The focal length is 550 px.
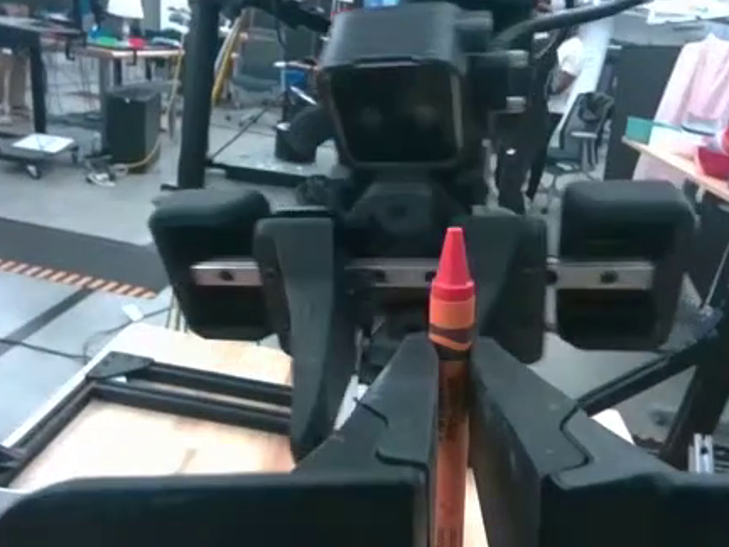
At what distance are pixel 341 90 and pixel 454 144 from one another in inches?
1.66

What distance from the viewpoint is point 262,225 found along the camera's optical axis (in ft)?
0.615

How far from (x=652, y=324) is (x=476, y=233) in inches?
2.99

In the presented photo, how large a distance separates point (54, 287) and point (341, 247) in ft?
9.184

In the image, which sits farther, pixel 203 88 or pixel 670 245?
pixel 203 88

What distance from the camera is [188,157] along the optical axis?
1021 mm

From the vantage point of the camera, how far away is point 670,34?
168.07 inches

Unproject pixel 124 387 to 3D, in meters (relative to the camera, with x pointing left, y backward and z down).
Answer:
(0.299, -0.706, 0.142)

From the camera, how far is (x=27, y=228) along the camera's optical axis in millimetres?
3111

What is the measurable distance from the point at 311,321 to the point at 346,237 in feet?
0.141

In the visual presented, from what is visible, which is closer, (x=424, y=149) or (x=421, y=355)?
(x=421, y=355)

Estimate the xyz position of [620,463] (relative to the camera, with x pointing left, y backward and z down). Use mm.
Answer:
(-28, -59, 21)

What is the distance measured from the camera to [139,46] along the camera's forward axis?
15.238ft

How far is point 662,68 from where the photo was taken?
410.6 cm

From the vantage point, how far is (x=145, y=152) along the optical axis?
13.935 ft

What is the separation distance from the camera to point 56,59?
4.827 metres
